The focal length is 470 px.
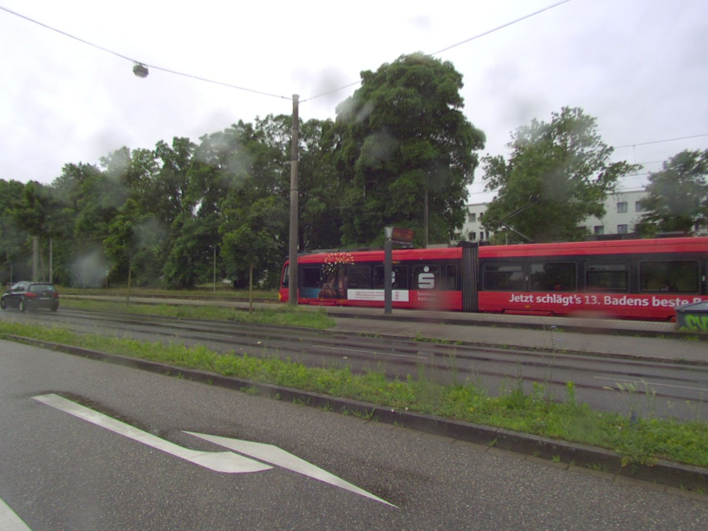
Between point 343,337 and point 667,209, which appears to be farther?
point 667,209

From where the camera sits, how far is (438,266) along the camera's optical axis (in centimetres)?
2346

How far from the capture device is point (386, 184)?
34.9 metres

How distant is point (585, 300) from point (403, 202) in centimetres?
1595

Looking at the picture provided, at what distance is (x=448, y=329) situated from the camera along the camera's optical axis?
15639 millimetres

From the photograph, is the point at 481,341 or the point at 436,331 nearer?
the point at 481,341

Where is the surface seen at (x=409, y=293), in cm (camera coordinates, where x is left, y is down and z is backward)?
(-280, 139, -2436)

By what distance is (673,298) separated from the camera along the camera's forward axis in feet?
59.9

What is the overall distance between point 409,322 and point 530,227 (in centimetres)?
3452

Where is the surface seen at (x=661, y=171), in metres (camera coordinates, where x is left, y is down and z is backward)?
(-31.26, -9.37, -50.70)

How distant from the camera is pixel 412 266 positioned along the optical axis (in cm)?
2435

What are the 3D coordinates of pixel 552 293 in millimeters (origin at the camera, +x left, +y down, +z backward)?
(-8343, 1159, -20563)

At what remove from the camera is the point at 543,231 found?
44295mm

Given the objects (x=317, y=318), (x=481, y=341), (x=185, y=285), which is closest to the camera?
(x=481, y=341)

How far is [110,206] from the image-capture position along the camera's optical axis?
184 feet

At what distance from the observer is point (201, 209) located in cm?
5821

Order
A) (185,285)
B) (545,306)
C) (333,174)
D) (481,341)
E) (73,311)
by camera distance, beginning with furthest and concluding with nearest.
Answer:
(185,285) > (333,174) > (73,311) > (545,306) > (481,341)

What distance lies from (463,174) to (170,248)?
105 ft

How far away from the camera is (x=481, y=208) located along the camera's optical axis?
7317 centimetres

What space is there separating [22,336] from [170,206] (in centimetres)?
4378

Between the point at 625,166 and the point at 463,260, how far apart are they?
1823 inches

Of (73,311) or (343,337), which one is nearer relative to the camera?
(343,337)

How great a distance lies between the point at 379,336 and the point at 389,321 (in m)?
3.60
